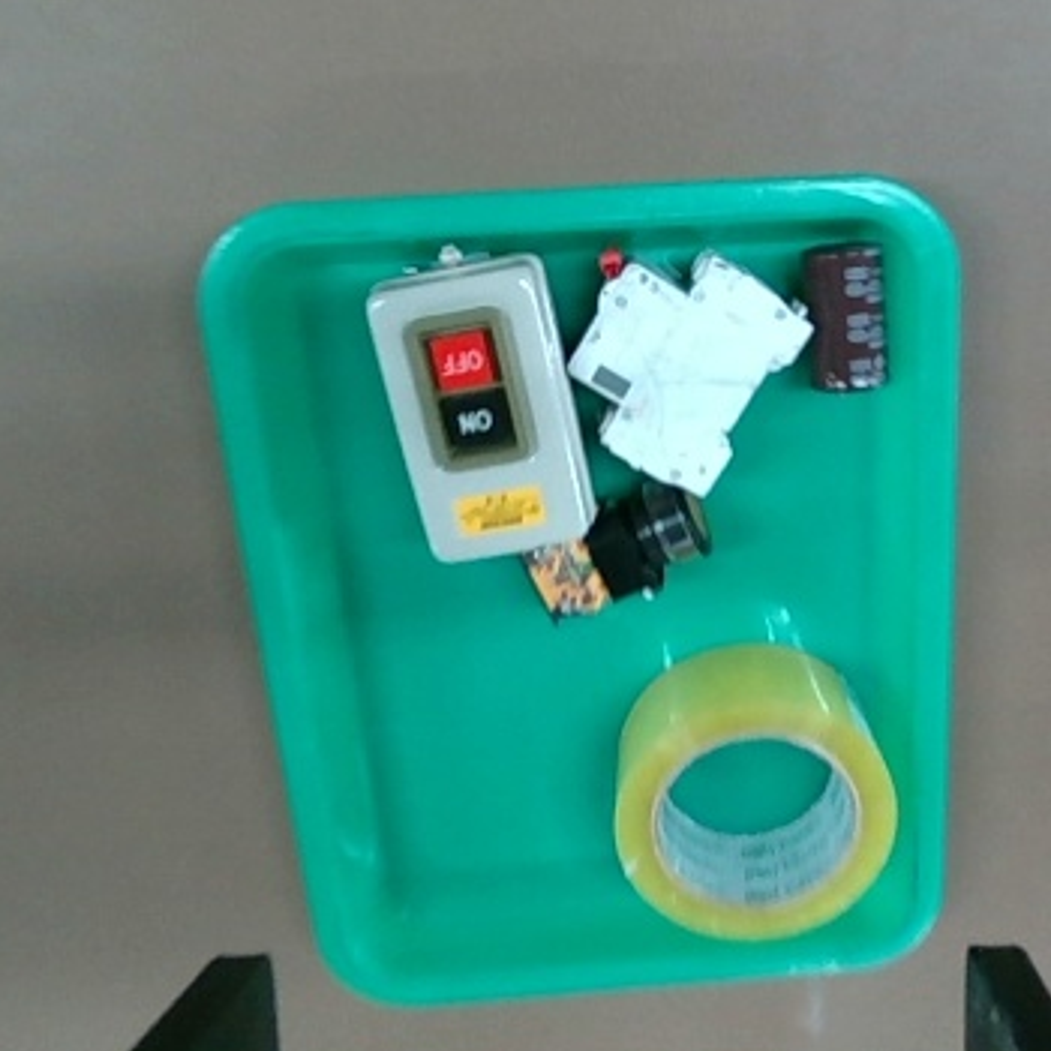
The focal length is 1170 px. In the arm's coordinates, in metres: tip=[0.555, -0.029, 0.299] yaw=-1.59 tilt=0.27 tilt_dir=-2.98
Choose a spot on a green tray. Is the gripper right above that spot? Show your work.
Green tray: at (445, 722)
Where the gripper would land: (630, 450)
Gap right in the image ≈ -0.083 m
Gap up in the image ≈ -0.124 m
Image right, in the arm's axes = (cos(yaw), sin(yaw)) = (cos(-1.59), sin(-1.59)) = (-0.019, -1.000)
Image up, in the arm's axes = (-sin(yaw), cos(yaw)) = (1.000, -0.019)
Move = gap right × image right + gap up × image up = -0.083 × (-0.019, -1.000) + (-0.124) × (1.000, -0.019) = (-0.122, 0.085) m
Goal = tip + move = (0.555, -0.029) + (-0.122, 0.085) = (0.433, 0.056) m
Length of the move = √((-0.122)² + 0.085²) = 0.149 m
Lined up (within 0.02 m)? 0.149 ≥ 0.02, so no
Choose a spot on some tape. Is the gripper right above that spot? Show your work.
Tape: at (794, 878)
Where the gripper would land: (630, 450)
Gap right in the image ≈ 0.060 m
Gap up in the image ≈ -0.185 m
Image right, in the arm's axes = (cos(yaw), sin(yaw)) = (cos(-1.59), sin(-1.59)) = (-0.019, -1.000)
Image up, in the arm's axes = (-sin(yaw), cos(yaw)) = (1.000, -0.019)
Move = gap right × image right + gap up × image up = 0.060 × (-0.019, -1.000) + (-0.185) × (1.000, -0.019) = (-0.186, -0.056) m
Goal = tip + move = (0.555, -0.029) + (-0.186, -0.056) = (0.369, -0.085) m
Length of the move = √((-0.186)² + (-0.056)²) = 0.194 m
Lined up (within 0.02 m)? 0.194 ≥ 0.02, so no
